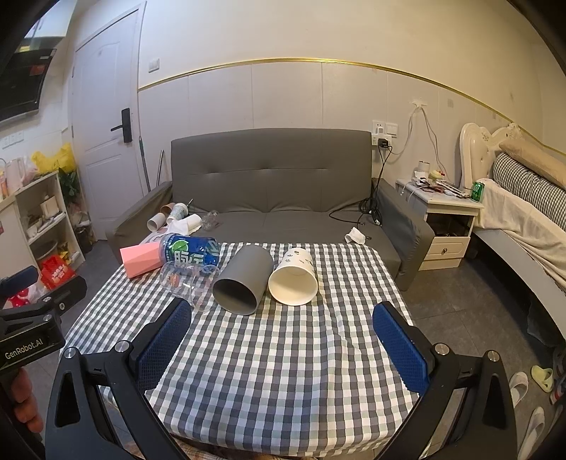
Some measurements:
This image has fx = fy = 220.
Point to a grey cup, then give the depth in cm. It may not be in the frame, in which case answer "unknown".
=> (242, 281), 27.2 centimetres
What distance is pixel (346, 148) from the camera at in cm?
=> 103.4 centimetres
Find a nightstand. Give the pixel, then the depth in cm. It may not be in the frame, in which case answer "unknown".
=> (446, 219), 109.3 centimetres
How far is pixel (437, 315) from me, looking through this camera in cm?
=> 79.6 centimetres
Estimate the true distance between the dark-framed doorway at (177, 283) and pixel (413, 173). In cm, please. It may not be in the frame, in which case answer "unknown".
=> unknown
